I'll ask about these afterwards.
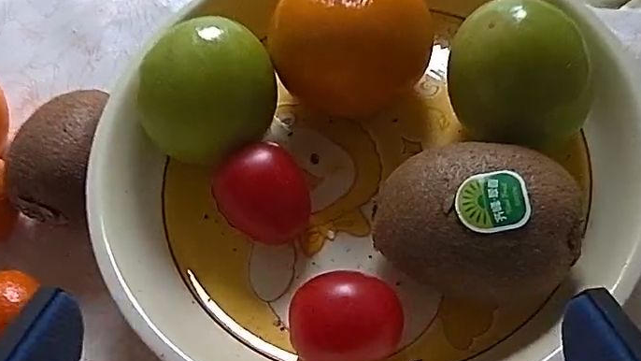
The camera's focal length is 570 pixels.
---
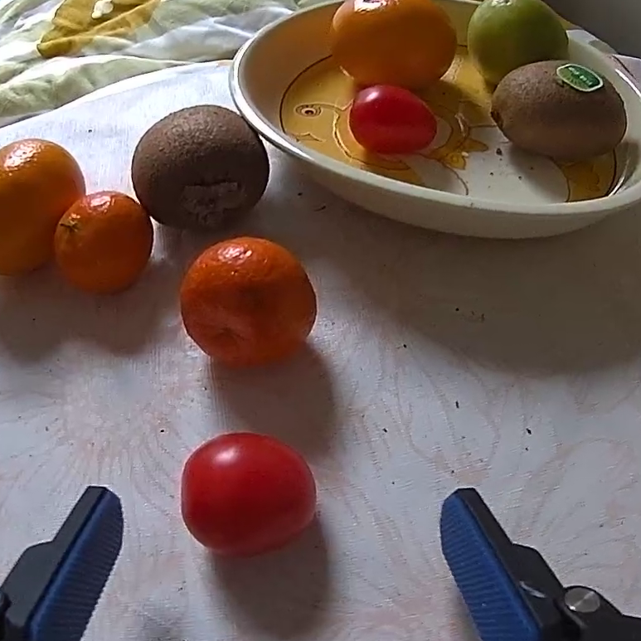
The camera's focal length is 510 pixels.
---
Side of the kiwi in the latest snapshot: left.
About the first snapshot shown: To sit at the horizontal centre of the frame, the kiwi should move left.
